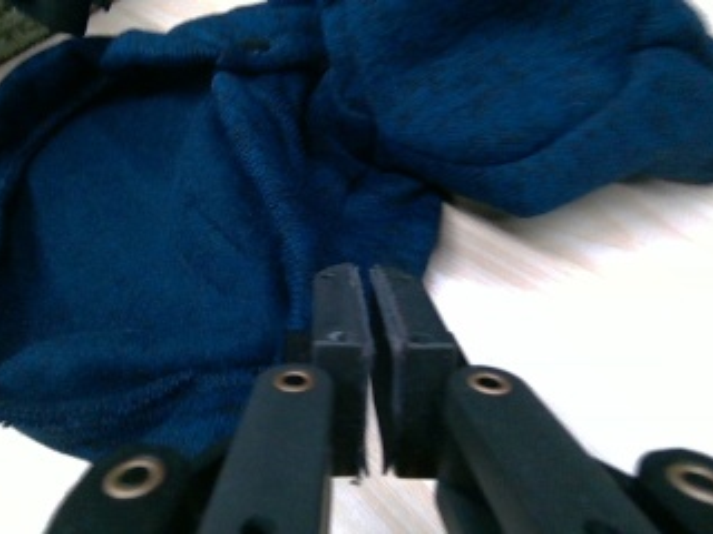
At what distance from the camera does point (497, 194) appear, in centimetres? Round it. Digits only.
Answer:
15
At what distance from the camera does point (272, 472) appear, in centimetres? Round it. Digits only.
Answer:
5
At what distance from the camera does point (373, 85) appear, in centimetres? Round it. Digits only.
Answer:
16
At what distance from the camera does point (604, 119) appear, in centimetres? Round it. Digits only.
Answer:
14
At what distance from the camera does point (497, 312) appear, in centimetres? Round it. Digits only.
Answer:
16
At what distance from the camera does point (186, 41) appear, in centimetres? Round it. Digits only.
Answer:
19
